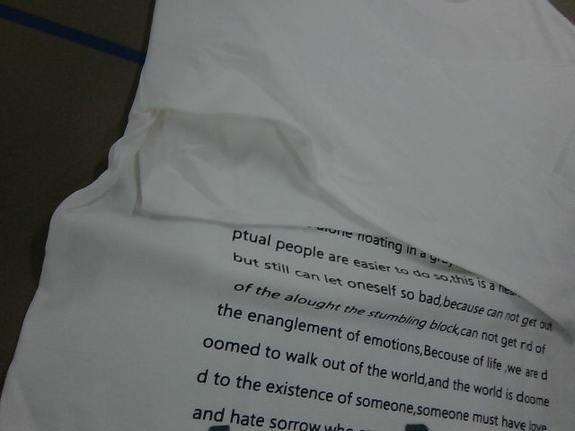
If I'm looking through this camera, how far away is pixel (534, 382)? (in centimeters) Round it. 37 cm
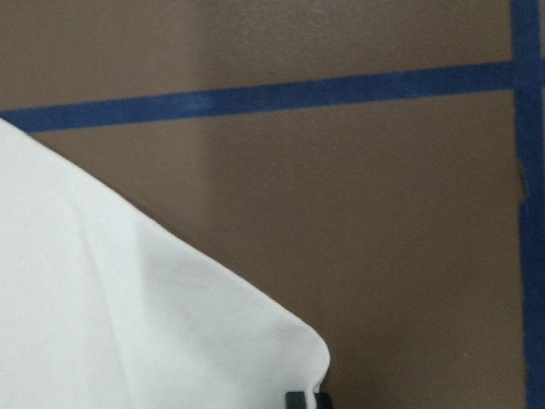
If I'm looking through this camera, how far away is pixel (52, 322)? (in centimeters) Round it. 16 cm
